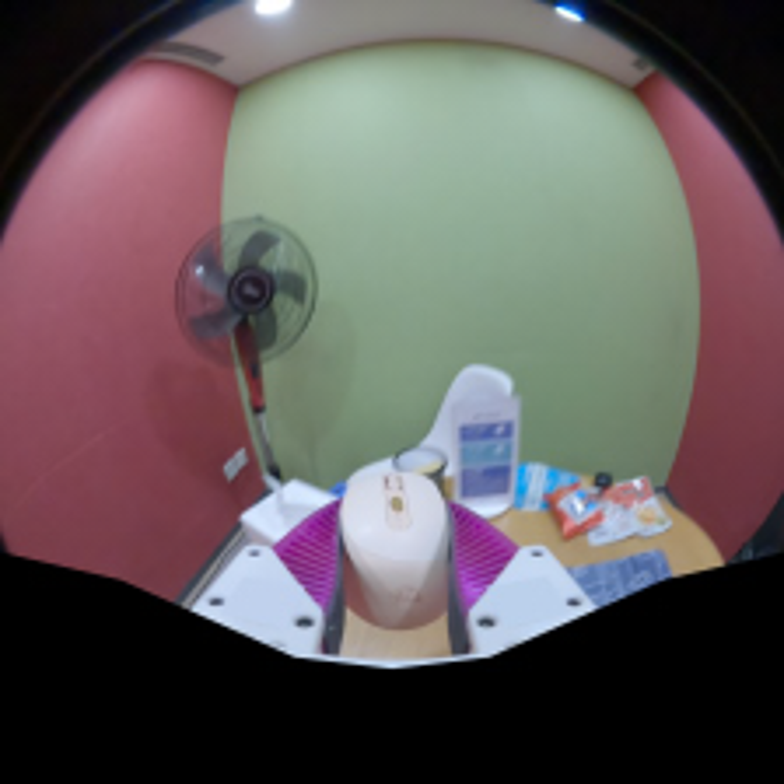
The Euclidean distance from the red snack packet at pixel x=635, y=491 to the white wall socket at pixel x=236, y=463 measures 63.3 inches.
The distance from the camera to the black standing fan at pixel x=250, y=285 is 28.8 inches.
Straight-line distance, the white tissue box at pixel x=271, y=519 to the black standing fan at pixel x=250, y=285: 24.7 inches.
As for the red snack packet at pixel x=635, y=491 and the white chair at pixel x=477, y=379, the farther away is the white chair.
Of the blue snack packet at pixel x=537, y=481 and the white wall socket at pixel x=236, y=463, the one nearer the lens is the blue snack packet.
